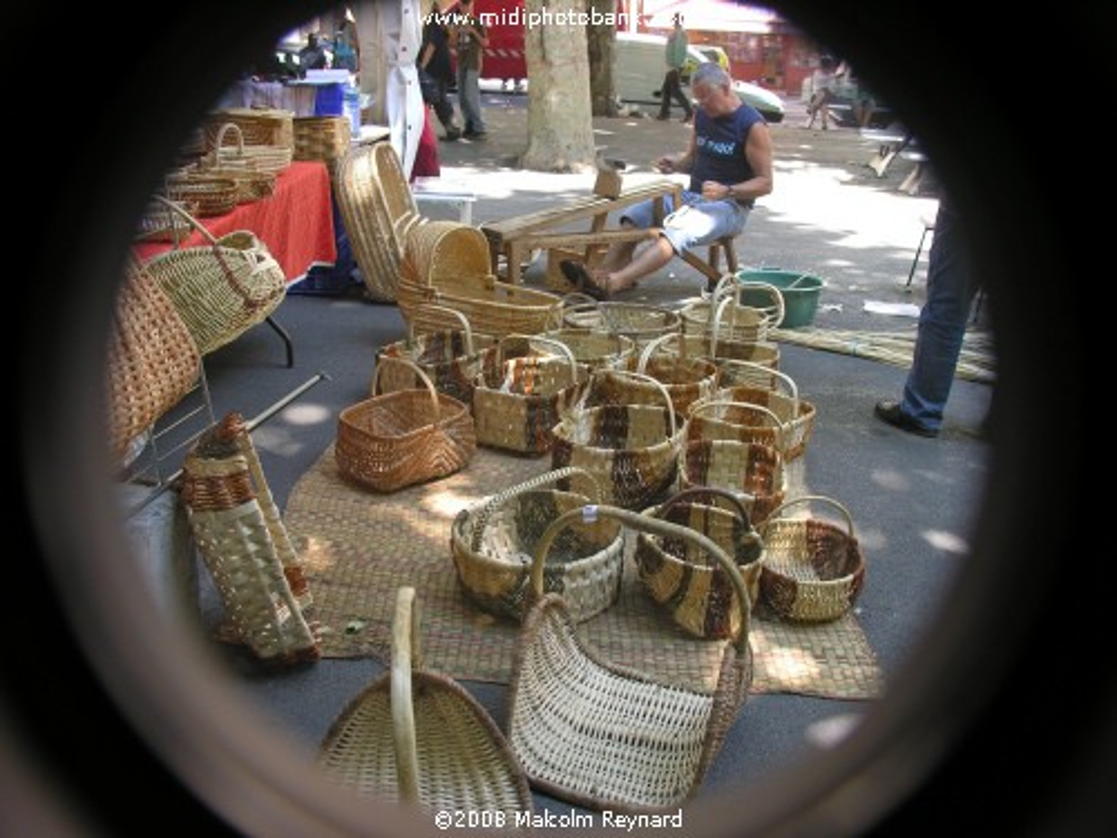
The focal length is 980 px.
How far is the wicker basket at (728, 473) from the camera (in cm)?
346.3
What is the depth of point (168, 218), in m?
3.79
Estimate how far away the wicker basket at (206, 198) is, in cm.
417.6
